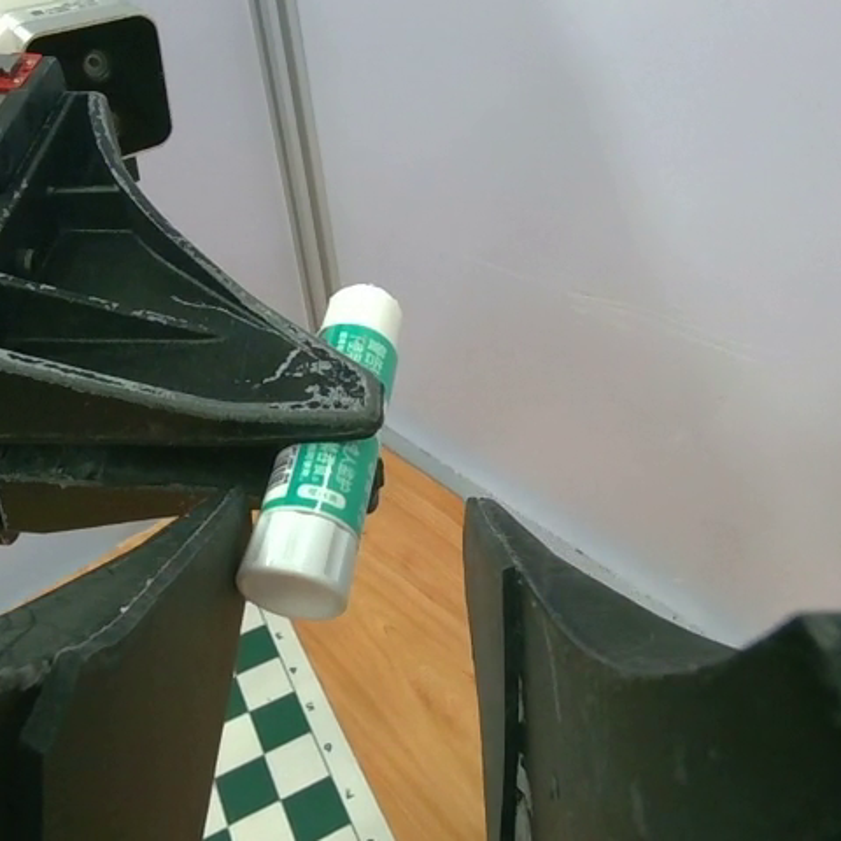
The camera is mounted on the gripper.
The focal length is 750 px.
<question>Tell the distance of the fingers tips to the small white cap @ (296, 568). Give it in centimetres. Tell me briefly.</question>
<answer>From the end effector fingertips to the small white cap @ (296, 568) it is 2.6 cm.</answer>
